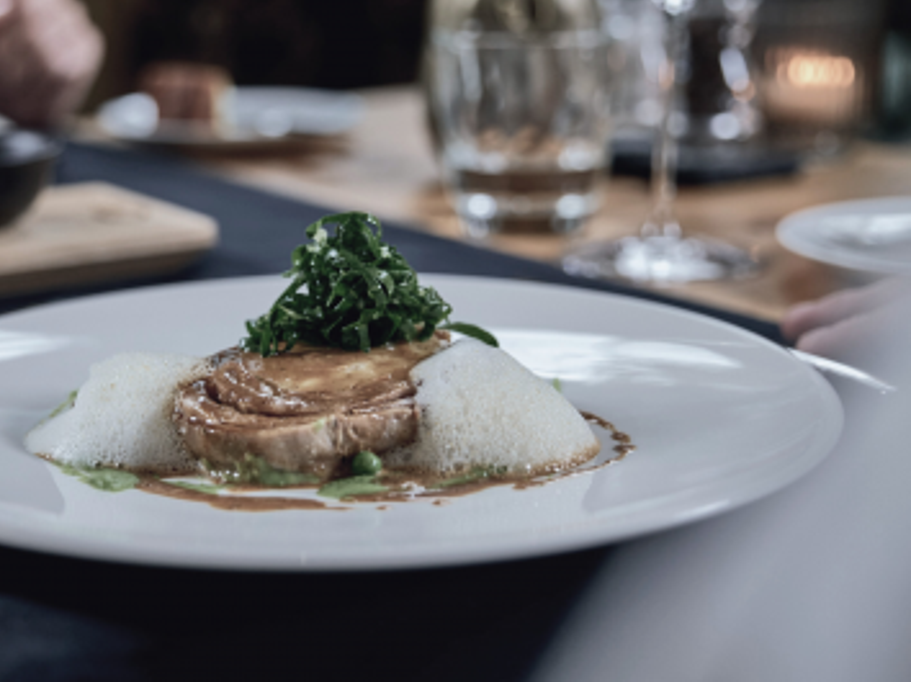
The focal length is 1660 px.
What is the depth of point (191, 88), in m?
1.068
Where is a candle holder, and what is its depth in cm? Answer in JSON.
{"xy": [822, 57], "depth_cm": 92.5}
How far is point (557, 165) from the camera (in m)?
0.793
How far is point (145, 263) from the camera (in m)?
0.702
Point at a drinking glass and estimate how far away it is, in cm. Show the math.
Pixel: (521, 127)
Opposite edges: (510, 32), (533, 227)
Size in the image = sqrt((533 - 510)^2 + (227 - 32)^2) = 196 px
Physical size ≈ 9.4 cm
Depth = focal length * physical size / size in the image = 1660 * 9.4 / 196 = 79.6 cm
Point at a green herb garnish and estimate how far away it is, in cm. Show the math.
Pixel: (351, 294)
Opposite edges: (245, 322), (495, 338)
Size in the image = sqrt((495 - 245)^2 + (338 - 322)^2) = 251 px
Physical size ≈ 7.7 cm
Depth = focal length * physical size / size in the image = 1660 * 7.7 / 251 = 50.9 cm
